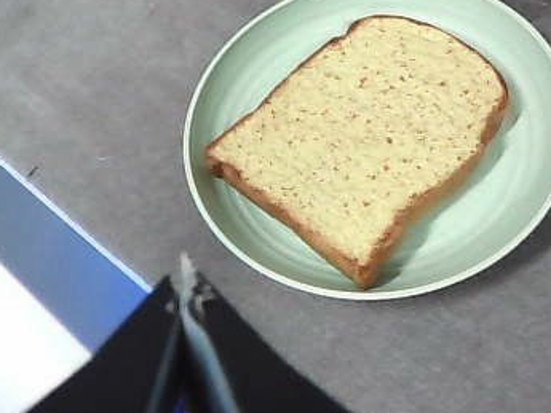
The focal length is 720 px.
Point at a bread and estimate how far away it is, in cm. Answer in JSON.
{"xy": [387, 117], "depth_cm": 37.6}
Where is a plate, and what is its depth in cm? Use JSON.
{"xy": [511, 188], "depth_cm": 35.5}
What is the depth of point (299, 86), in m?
0.403
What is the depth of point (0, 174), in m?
0.466
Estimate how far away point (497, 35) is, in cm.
38.9
